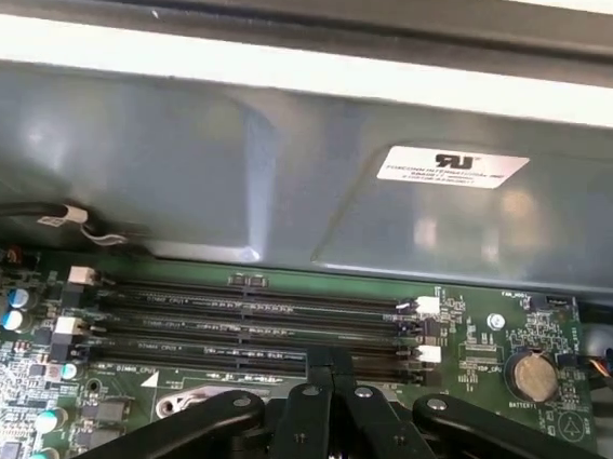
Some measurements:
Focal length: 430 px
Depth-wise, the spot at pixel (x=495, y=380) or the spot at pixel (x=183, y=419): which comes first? The spot at pixel (x=183, y=419).
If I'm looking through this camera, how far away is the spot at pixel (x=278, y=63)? 5.5 cm.
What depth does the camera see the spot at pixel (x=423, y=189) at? 11.0 cm.
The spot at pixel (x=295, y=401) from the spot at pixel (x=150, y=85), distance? 8.4 cm.
